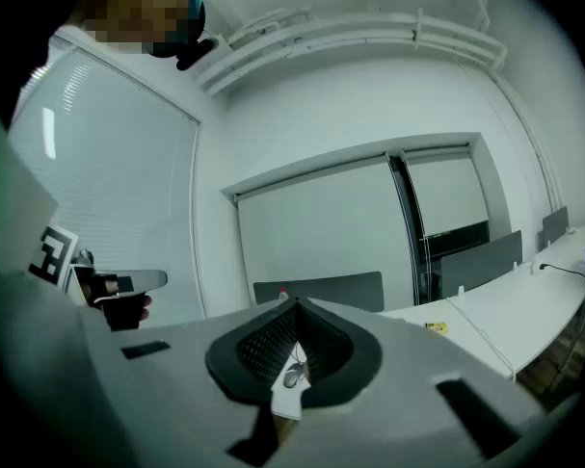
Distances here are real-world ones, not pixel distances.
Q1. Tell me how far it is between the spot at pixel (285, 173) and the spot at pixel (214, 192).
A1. 23.9 inches

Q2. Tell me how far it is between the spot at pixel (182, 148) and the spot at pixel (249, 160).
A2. 20.9 inches

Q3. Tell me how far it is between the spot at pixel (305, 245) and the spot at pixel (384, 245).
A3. 20.8 inches

